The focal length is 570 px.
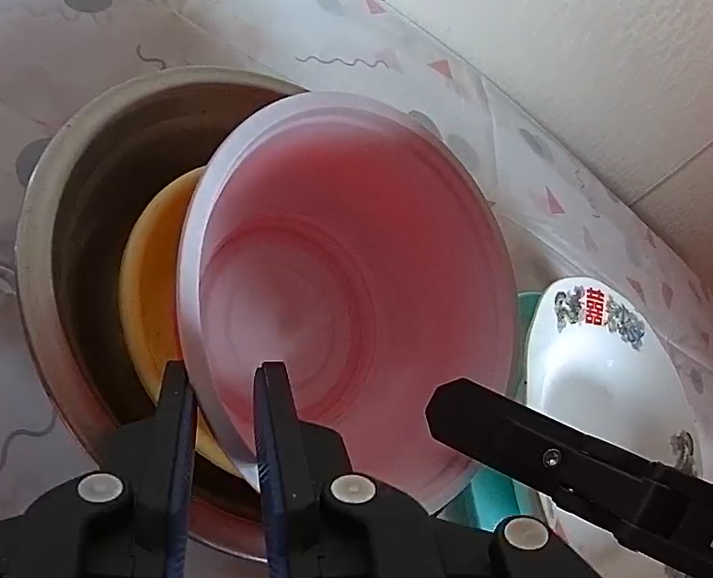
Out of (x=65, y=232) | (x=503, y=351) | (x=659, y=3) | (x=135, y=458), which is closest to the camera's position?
(x=135, y=458)

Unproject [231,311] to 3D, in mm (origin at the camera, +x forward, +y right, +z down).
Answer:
(174, -39, 7)

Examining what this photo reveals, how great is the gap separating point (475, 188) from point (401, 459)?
8.7 centimetres

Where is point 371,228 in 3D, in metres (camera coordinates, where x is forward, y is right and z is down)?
(0.189, 0.005, -0.020)

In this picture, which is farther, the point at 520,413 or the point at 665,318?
the point at 665,318

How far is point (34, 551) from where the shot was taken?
0.193 feet

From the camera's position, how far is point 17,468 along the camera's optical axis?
140 mm

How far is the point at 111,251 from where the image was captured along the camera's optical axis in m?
0.161

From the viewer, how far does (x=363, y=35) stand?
0.375 metres

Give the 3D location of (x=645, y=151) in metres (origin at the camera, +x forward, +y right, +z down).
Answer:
(0.550, 0.326, -0.137)

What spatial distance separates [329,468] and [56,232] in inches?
3.80

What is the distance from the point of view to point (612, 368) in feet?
1.059

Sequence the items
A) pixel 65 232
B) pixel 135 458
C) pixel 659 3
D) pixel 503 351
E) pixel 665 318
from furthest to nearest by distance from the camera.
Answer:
pixel 665 318, pixel 659 3, pixel 503 351, pixel 65 232, pixel 135 458

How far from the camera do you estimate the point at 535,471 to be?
0.137m

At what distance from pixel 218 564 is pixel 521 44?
465 mm

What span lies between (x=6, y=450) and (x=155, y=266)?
0.074 meters

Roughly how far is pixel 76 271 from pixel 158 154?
0.057 metres

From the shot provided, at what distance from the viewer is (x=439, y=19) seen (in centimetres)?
44.6

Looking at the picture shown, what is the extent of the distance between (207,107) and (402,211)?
0.079 metres

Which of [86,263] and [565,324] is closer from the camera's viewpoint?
[86,263]

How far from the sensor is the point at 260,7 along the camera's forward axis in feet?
1.037

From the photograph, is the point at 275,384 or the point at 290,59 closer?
the point at 275,384

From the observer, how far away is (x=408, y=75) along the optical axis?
38.3cm
